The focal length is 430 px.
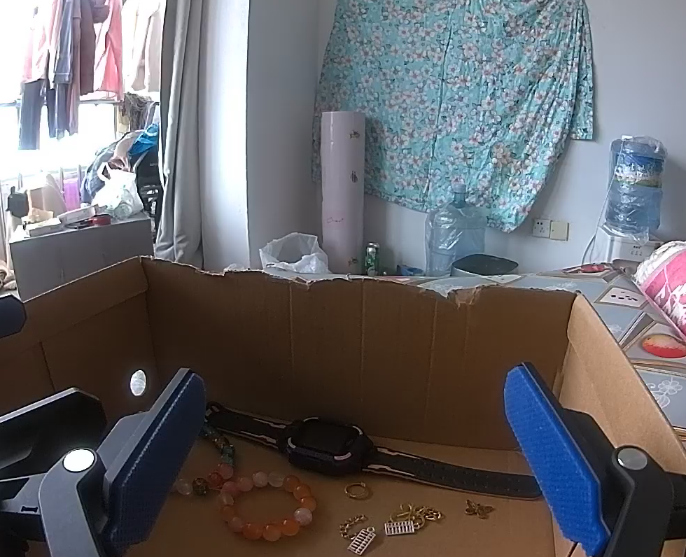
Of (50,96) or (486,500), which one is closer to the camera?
(486,500)

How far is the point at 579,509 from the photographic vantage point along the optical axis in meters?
0.063

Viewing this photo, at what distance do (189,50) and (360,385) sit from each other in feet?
5.973

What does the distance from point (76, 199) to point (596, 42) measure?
2.324m

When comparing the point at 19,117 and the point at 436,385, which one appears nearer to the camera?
the point at 436,385

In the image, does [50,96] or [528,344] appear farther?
[50,96]

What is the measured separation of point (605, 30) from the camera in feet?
4.663

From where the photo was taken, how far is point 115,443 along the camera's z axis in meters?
0.080

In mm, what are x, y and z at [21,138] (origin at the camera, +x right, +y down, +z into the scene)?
(-1806, -754, 1817)

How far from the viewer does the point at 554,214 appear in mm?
1795

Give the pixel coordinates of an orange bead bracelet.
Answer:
[266,509]

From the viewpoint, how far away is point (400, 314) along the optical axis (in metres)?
0.250

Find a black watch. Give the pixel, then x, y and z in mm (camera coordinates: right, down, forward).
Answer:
(329, 442), at (-9, 101, 251)

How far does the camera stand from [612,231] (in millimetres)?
1504

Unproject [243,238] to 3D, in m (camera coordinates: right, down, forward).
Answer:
(-0.432, -0.169, 1.830)

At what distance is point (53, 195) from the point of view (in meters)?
1.448

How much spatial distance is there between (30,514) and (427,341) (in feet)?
0.727

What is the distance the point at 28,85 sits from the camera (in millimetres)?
1662

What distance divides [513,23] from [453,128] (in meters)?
0.595

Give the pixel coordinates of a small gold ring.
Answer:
(355, 491)

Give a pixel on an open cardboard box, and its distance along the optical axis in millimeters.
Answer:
[357, 337], 261 millimeters
